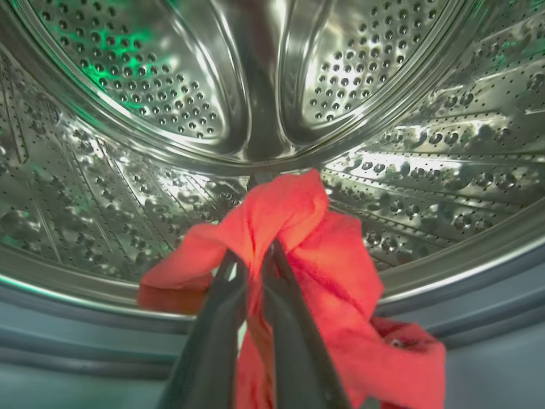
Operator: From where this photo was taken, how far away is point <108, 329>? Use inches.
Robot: 5.3 in.
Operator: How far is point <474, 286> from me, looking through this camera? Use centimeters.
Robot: 12.3 cm.
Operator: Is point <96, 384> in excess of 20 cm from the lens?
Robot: No.
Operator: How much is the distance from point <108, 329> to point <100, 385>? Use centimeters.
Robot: 2.7 cm.
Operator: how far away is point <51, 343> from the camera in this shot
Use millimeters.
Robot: 116 mm.
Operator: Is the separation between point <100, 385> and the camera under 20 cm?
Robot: Yes.
